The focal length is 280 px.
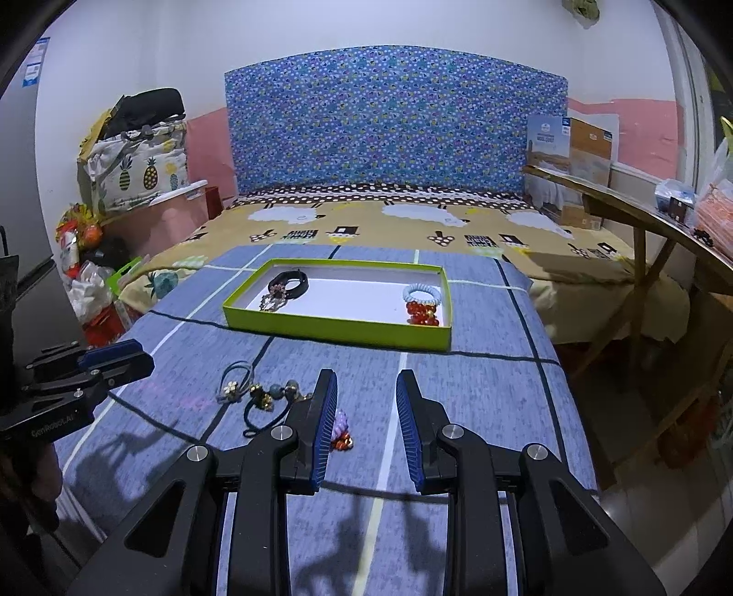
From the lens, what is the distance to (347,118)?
1237 mm

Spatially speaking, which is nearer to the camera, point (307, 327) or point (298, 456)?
point (298, 456)

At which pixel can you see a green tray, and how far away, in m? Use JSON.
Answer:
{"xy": [339, 330], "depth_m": 0.306}

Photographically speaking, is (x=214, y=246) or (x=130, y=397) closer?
(x=130, y=397)

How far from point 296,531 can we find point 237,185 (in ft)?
5.767

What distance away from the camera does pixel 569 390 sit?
9.26 inches

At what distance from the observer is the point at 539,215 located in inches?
43.33

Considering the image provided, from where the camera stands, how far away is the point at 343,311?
36.8 centimetres

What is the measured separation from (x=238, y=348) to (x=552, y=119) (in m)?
1.471

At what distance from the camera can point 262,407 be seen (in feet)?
0.783

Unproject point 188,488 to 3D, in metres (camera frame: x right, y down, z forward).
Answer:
(-0.044, 0.045, 0.049)

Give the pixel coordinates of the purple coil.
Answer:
(340,424)

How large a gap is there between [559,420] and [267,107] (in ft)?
5.696

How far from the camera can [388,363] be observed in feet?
0.941

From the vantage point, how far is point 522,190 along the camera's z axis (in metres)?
1.321

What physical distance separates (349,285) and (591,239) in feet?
3.560

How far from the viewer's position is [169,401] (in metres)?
0.233

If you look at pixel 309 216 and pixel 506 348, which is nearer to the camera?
pixel 506 348

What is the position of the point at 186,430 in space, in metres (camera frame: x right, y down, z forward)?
(-0.165, 0.114, 0.205)
